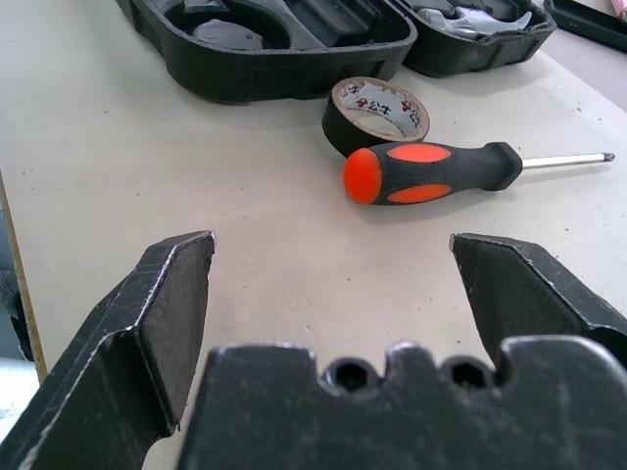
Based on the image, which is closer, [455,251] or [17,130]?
[455,251]

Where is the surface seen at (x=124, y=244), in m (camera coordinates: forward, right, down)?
(0.130, -0.062, 0.004)

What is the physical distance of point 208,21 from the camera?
0.642ft

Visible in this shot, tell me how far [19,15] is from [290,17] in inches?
5.19

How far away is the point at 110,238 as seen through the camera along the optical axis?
0.13m

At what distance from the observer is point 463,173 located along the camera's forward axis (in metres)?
0.17

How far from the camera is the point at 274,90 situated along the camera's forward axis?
0.18m

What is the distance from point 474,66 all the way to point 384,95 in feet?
0.33

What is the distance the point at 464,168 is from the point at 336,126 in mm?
61

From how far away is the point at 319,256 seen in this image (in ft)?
0.48

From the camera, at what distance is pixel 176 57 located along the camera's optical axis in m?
0.17

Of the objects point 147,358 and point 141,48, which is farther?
point 141,48

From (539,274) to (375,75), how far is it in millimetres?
164

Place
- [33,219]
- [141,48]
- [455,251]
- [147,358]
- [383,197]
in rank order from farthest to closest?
[141,48]
[383,197]
[33,219]
[455,251]
[147,358]

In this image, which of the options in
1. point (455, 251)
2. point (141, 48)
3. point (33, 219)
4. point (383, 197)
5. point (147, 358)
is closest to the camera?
point (147, 358)

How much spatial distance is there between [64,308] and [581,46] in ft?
1.54

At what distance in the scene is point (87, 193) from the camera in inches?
5.43

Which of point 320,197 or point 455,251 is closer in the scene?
point 455,251

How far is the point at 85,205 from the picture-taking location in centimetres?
13.5

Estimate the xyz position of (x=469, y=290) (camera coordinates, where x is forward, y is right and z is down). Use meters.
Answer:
(0.098, 0.040, 0.015)

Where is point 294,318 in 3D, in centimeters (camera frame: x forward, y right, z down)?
(12.9, -0.5, 2.9)

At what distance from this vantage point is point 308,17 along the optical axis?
0.23 m

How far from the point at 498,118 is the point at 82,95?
0.753ft
